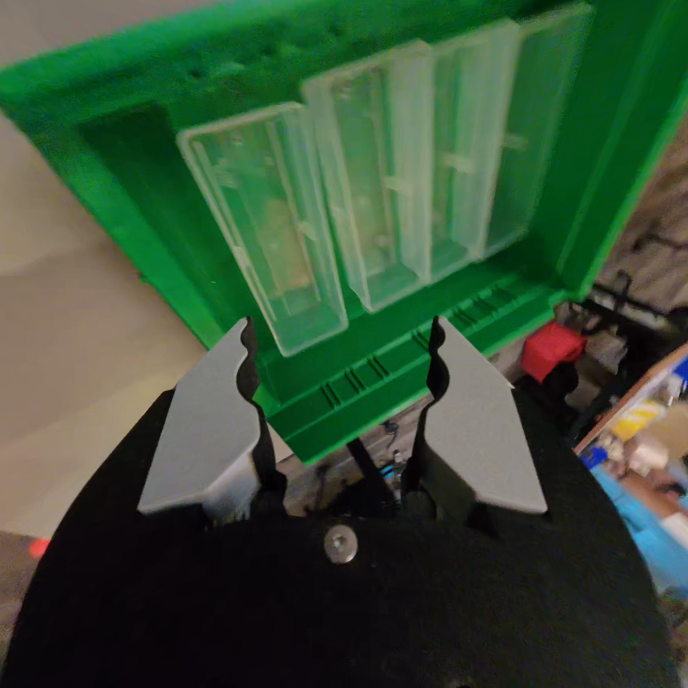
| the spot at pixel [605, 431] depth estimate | 209.3 centimetres |
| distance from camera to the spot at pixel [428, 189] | 19.0 centimetres |
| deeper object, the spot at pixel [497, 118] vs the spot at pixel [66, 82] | the spot at pixel [497, 118] |
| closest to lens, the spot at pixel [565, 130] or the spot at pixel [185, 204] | the spot at pixel [185, 204] |
